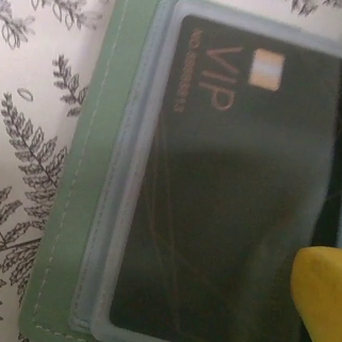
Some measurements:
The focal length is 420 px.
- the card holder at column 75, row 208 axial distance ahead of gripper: 2.0 centimetres
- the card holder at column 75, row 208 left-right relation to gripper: Left
